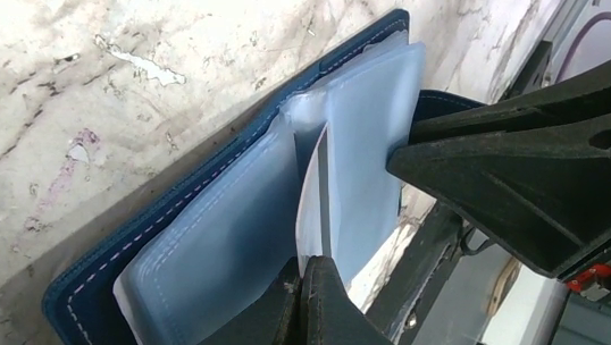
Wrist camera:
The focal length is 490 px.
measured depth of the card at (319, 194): 157 millimetres.
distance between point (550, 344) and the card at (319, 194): 2439 millimetres.
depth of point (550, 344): 2168 millimetres.
